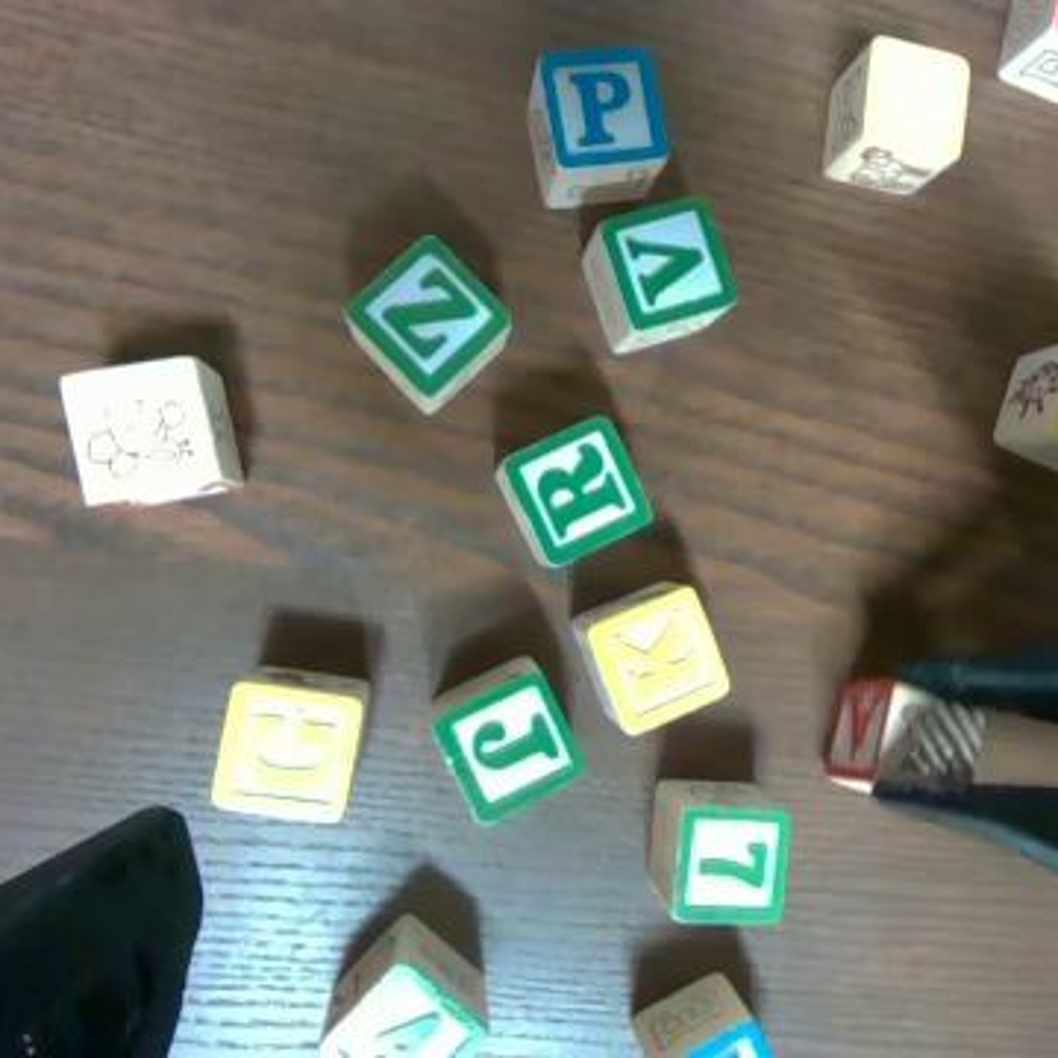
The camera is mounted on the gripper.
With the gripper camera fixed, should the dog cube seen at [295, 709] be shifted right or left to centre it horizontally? right
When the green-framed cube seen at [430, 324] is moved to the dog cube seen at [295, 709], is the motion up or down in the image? down
